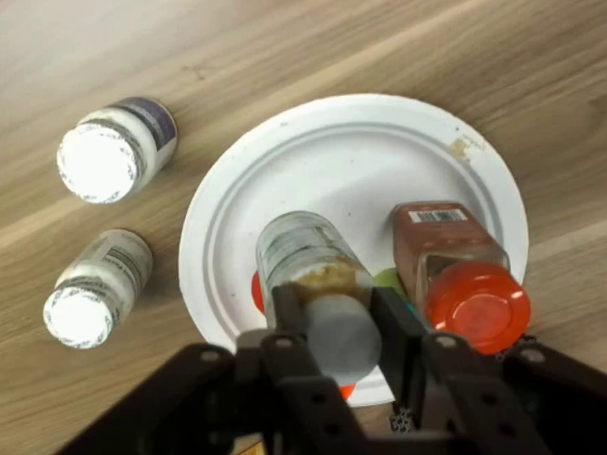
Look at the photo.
What depth does the camera see the white-capped bottle near [101, 281] at? A rough figure will do. Don't use digits.
Answer:
Twenty-nine centimetres.
How wide is the white-capped bottle near [101, 281] from the gripper's point of view? A rough figure will do. Don't use digits.
Answer:
Four centimetres.
